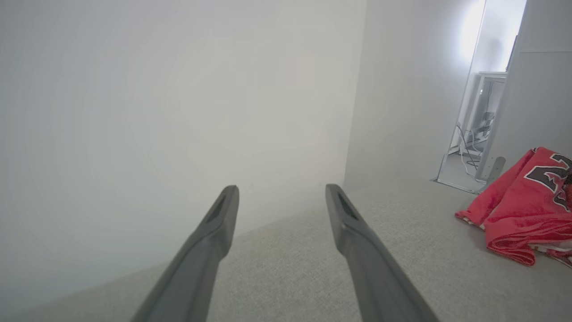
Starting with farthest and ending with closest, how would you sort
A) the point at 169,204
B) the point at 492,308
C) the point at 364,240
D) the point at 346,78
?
the point at 346,78 > the point at 169,204 > the point at 492,308 > the point at 364,240

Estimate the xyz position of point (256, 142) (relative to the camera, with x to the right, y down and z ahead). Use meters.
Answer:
(-0.062, -0.022, 0.454)

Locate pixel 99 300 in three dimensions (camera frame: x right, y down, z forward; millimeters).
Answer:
(-197, 156, 215)

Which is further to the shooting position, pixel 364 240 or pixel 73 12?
pixel 73 12

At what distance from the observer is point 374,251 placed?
0.218 ft

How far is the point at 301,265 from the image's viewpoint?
247 mm

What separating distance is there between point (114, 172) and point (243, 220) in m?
0.26

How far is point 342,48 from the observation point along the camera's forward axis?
1.680 feet

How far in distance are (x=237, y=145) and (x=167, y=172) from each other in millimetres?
135

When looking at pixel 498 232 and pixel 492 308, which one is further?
pixel 498 232

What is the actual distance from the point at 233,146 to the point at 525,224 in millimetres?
464

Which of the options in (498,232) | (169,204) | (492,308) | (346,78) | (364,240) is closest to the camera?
(364,240)

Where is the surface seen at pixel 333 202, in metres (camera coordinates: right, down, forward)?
(0.020, 0.020, 0.088)

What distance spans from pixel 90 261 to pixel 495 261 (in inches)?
22.72

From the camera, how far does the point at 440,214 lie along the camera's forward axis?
1.137 feet

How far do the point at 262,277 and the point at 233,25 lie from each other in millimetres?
375

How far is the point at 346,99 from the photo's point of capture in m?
0.57

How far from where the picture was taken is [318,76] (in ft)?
1.63

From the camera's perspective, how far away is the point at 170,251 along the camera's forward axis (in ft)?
1.33

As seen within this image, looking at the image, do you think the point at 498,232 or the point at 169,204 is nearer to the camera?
the point at 498,232

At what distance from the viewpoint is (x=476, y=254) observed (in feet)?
0.85

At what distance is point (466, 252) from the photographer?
26.2 cm

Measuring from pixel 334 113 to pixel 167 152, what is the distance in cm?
39.8
